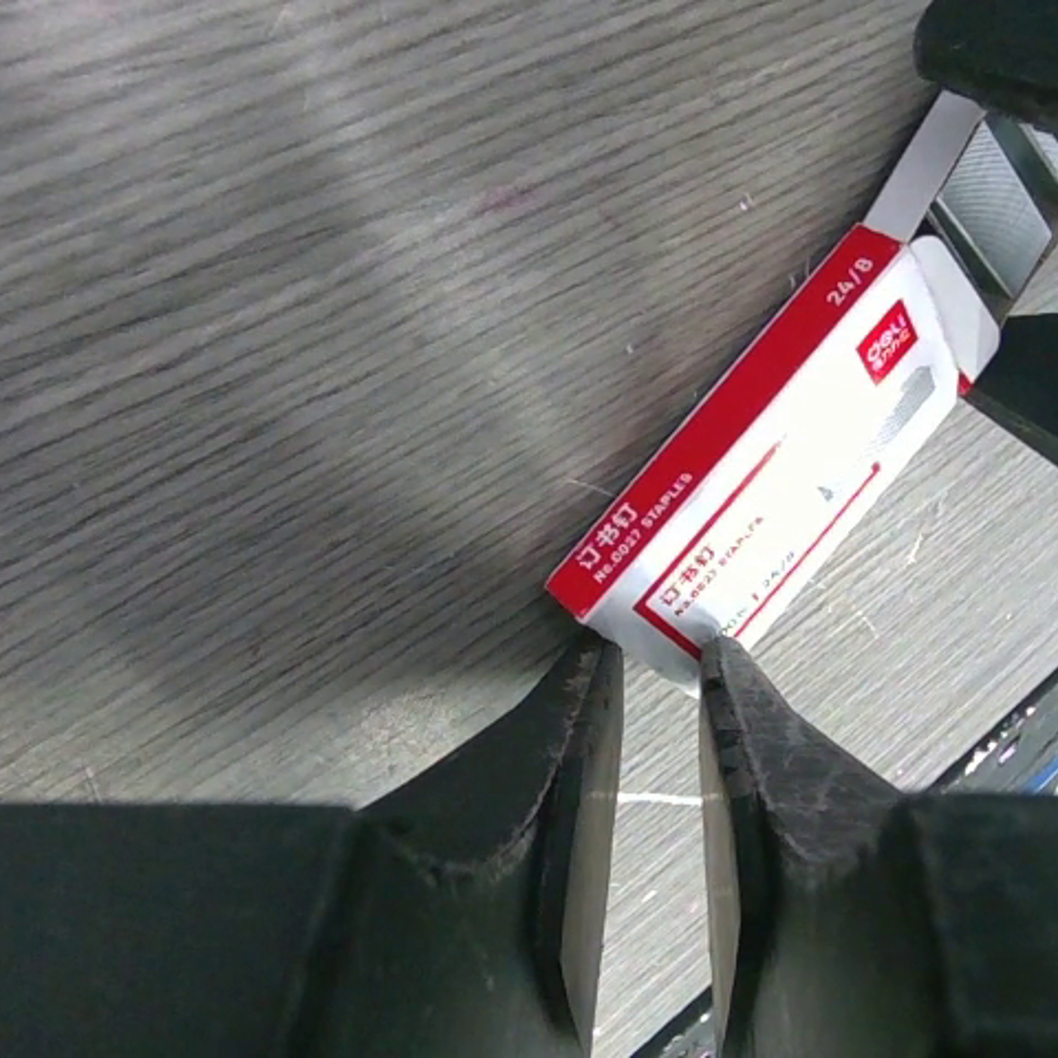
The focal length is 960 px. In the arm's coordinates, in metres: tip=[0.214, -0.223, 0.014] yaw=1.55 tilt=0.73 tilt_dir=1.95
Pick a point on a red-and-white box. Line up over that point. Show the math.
Red-and-white box: pixel (726, 523)
Spot straight below the gripper: (627, 631)
Gap right in the picture ≈ 0.008 m
Gap up in the picture ≈ 0.024 m
Picture right, in the arm's axes = (cos(yaw), sin(yaw)) = (cos(1.55), sin(1.55)) = (0.021, 1.000)
Picture up, in the arm's axes = (-sin(yaw), cos(yaw)) = (-1.000, 0.021)
Move = gap right * picture right + gap up * picture up = 0.008 * (0.021, 1.000) + 0.024 * (-1.000, 0.021) = (-0.024, 0.009) m
New position = tip + move = (0.214, -0.223) + (-0.024, 0.009) = (0.190, -0.214) m
Distance to move = sqrt((-0.024)^2 + 0.009^2) = 0.026 m
Lined up before the move (within 0.02 m)? 0.026 >= 0.02, so no
